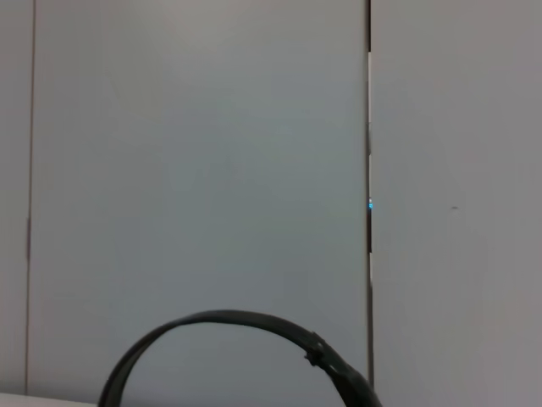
Seen from the camera, the spot at pixel column 142, row 30 lies at a depth of 57 cm.
Of the spot at pixel column 74, row 269 and the spot at pixel column 480, row 311, the shallower in depth is the spot at pixel column 480, row 311.
The estimated depth of the spot at pixel column 403, row 285 from the camera is 47 cm.
The depth of the spot at pixel column 521, row 35 is 45 cm.
The spot at pixel column 389, row 318 has a depth from the camera of 47 cm.
In camera coordinates, the spot at pixel column 245, row 364 has a depth of 51 cm.
The straight-line distance between the spot at pixel column 480, row 311 and the spot at pixel column 142, row 30 is 45 cm.
Between the spot at pixel column 521, row 35 and the spot at pixel column 74, row 269, the distance is 51 cm.
